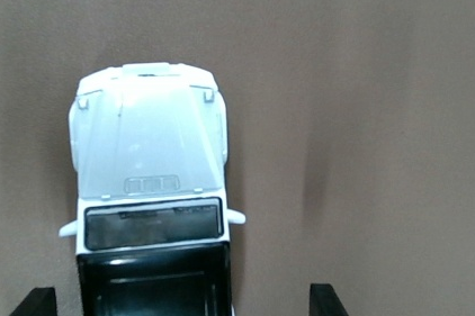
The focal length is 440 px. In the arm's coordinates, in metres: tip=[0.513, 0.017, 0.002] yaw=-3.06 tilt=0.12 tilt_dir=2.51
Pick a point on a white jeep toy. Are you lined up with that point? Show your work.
White jeep toy: pixel (152, 227)
Spot straight below the gripper: (185, 295)
Gap right in the image ≈ -0.010 m
Gap up in the image ≈ 0.040 m
Image right, in the arm's axes = (cos(yaw), sin(yaw)) = (cos(-3.06), sin(-3.06)) = (-0.997, -0.082)
Image up, in the arm's axes = (-sin(yaw), cos(yaw)) = (0.082, -0.997)
Move = gap right × image right + gap up × image up = -0.010 × (-0.997, -0.082) + 0.040 × (0.082, -0.997) = (0.013, -0.039) m
Target = tip + move = (0.513, 0.017) + (0.013, -0.039) = (0.526, -0.022) m
Length of the move = √(0.013² + (-0.039)²) = 0.041 m
Lined up (within 0.02 m)? 0.041 ≥ 0.02, so no
